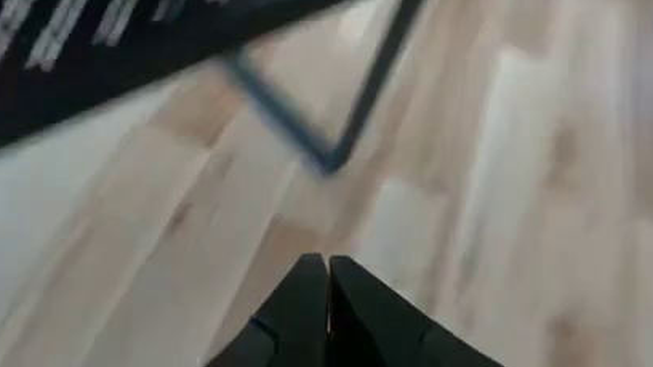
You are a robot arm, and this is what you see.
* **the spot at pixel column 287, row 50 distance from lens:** 32.1 centimetres
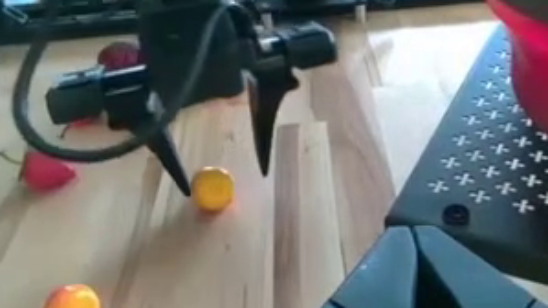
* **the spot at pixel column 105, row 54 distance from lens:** 57.9 centimetres
